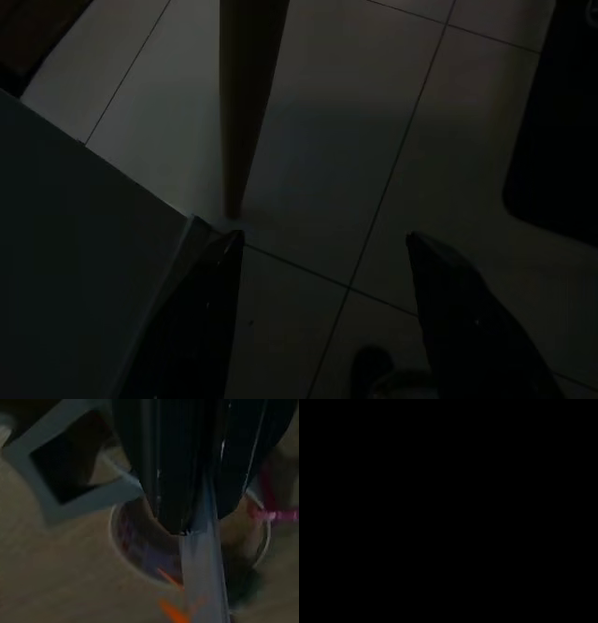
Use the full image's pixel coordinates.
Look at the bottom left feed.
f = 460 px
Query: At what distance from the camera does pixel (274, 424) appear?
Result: around 75 mm
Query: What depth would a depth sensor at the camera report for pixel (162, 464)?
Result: around 80 mm
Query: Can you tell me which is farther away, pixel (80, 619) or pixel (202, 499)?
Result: pixel (80, 619)
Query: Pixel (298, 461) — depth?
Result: around 265 mm
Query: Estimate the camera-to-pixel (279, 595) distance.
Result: around 341 mm
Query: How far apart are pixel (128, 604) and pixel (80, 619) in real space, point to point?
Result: around 48 mm
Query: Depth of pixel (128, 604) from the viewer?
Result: around 353 mm
